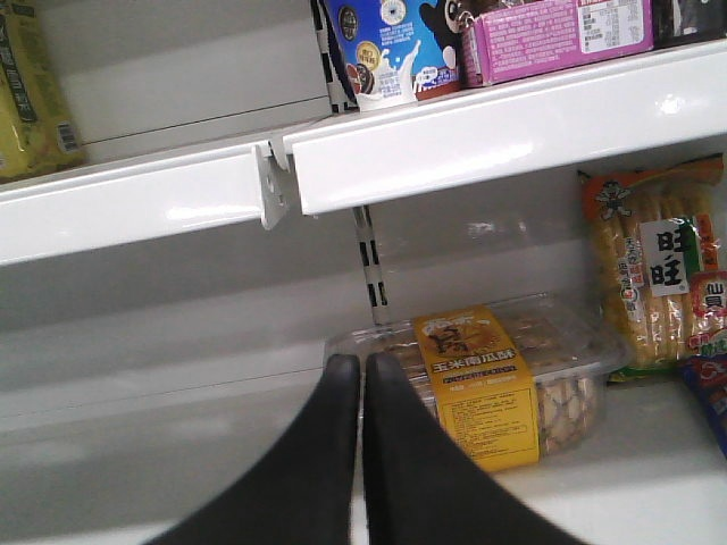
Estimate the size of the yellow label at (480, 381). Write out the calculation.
Physical size ≈ 15.0 cm
Opposite edges: (461, 310), (505, 468)
Apparent size = √((505 - 461)² + (468 - 310)²) = 164 px
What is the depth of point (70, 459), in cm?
61.4
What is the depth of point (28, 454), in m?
0.638
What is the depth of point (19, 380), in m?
0.694
